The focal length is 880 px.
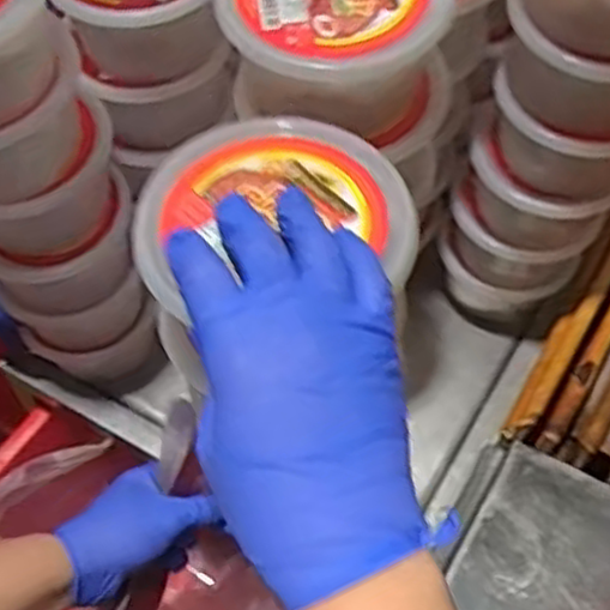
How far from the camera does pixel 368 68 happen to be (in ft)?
1.430

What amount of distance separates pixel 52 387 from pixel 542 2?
0.490 metres

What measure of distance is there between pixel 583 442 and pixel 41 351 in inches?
17.00

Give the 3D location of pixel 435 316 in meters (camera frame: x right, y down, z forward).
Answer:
(0.117, 0.012, 0.790)

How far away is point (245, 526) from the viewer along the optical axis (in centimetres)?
30.0

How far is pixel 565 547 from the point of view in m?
0.587

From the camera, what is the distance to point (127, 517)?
23.04 inches

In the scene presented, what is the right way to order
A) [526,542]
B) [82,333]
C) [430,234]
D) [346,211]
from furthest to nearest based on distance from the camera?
[430,234] → [82,333] → [526,542] → [346,211]

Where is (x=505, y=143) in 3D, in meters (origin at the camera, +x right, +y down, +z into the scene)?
(0.139, -0.112, 0.626)

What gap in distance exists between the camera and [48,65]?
49.3 centimetres

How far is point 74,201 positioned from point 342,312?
29.2 cm

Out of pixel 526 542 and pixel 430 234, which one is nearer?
pixel 526 542

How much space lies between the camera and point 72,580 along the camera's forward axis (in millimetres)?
542

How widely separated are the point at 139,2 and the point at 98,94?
0.230 feet

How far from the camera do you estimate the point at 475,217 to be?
679 mm

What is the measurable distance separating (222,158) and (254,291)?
103 millimetres

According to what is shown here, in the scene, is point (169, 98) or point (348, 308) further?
point (169, 98)

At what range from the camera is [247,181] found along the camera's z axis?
1.309 feet

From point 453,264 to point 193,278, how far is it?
1.474ft

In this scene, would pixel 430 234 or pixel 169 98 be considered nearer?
pixel 169 98

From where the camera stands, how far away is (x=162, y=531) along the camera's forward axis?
582 millimetres

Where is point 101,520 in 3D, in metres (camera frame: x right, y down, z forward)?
(-0.137, 0.145, 0.577)

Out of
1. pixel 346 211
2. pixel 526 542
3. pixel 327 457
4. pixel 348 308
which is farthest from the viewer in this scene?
pixel 526 542
